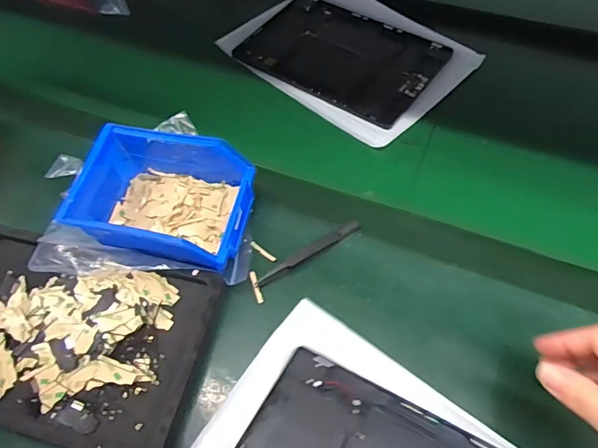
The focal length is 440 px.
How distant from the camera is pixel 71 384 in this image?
36.3cm

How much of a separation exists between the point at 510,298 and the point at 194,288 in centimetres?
27.5

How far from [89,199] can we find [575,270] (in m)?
0.46

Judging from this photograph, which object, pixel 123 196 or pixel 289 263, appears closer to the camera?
pixel 289 263

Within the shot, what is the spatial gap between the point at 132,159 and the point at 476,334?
37.3 centimetres

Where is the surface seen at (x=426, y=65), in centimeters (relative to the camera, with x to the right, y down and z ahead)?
(16.1, -20.1, 56.2)

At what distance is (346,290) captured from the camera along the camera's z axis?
39.4 centimetres

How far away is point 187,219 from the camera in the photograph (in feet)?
1.42

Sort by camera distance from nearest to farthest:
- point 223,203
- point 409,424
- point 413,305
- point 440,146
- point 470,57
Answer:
point 409,424 → point 413,305 → point 223,203 → point 440,146 → point 470,57

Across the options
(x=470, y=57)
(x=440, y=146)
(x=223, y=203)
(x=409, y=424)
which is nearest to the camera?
(x=409, y=424)

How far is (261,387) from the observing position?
1.088ft

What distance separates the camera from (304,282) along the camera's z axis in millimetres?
401

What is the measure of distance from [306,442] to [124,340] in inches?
7.00

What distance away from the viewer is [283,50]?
0.60 m

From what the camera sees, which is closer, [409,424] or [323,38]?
[409,424]

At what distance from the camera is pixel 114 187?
0.45 m

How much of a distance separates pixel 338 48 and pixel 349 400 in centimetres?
45.4

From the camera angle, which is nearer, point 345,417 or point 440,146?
point 345,417

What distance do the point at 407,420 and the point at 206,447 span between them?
0.467ft

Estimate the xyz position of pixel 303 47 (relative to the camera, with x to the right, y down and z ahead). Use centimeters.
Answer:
(0.6, -24.0, 60.4)

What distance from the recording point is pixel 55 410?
0.36 m

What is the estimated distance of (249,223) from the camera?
17.00 inches

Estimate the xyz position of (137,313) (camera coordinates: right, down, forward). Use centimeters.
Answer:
(-14.1, 7.8, 38.7)
